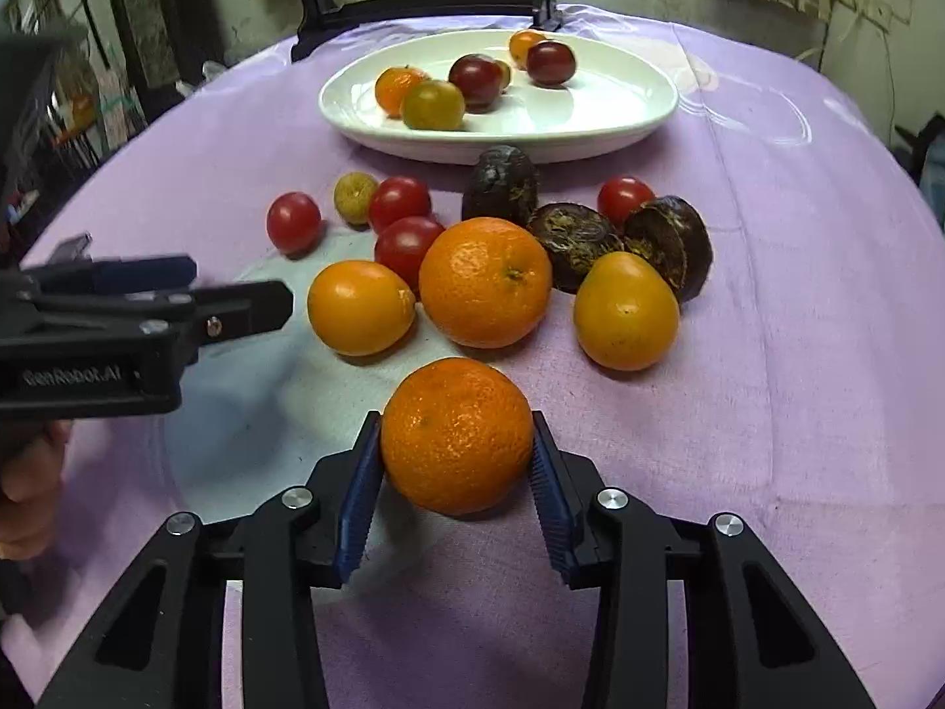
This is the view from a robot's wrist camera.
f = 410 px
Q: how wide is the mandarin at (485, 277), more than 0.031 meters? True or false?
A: true
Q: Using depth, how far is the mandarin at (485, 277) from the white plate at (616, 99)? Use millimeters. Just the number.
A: 230
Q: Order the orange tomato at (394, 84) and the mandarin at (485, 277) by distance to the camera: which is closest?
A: mandarin
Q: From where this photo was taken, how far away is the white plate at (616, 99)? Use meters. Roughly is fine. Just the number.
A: 0.26
